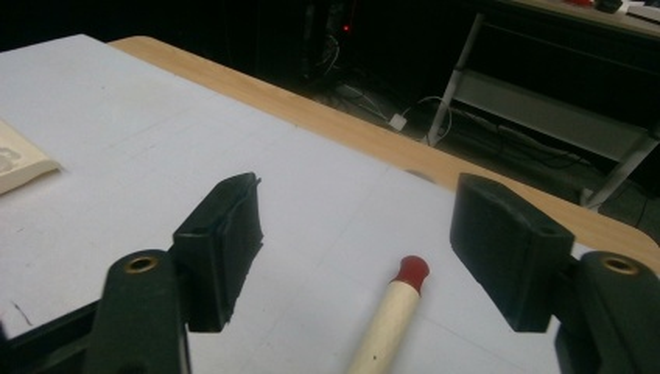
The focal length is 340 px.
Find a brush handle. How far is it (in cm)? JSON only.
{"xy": [374, 354], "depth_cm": 19.2}
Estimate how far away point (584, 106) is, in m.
1.319
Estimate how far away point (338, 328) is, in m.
0.224
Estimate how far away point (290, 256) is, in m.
0.263
